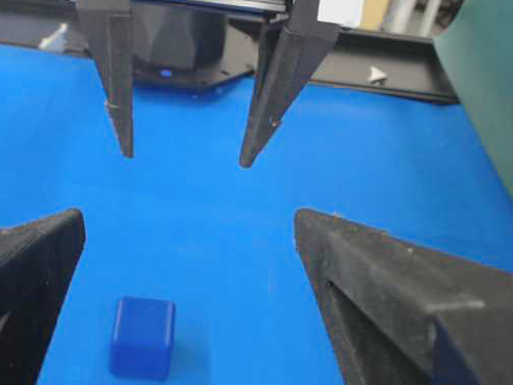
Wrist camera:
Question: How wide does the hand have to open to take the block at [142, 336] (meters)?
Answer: 0.039

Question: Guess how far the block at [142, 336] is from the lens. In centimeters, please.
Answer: 42.7

